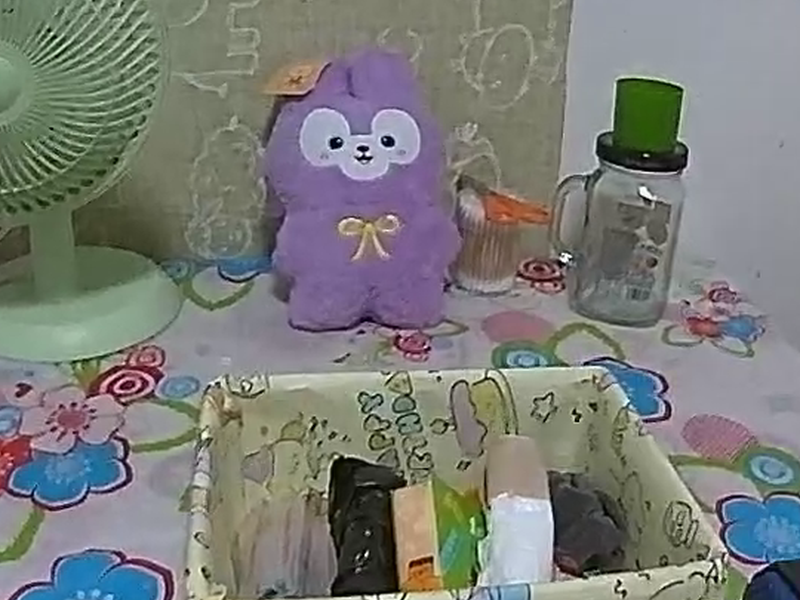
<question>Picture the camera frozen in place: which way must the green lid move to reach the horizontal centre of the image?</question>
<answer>left</answer>
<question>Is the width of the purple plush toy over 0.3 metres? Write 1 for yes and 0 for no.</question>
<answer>0</answer>
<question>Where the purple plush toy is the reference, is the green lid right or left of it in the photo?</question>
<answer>right</answer>
